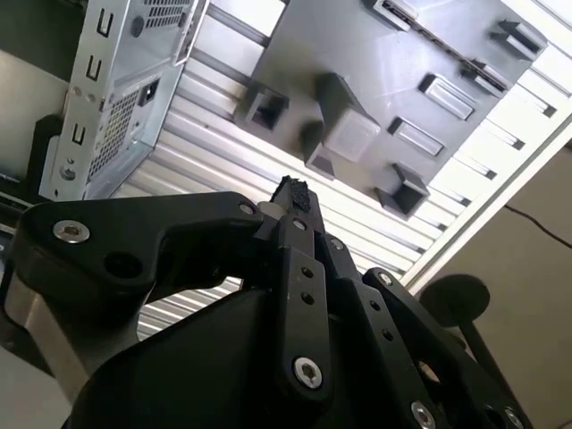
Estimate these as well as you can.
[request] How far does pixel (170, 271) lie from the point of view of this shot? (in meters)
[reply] about 0.092 m
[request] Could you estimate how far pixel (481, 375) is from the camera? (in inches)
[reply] about 3.5 in
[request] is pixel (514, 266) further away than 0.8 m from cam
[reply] yep
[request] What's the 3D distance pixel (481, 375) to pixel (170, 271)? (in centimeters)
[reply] about 8.3 cm
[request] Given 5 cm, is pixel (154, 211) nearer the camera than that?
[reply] nope
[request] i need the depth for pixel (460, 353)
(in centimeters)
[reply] about 9.3 cm
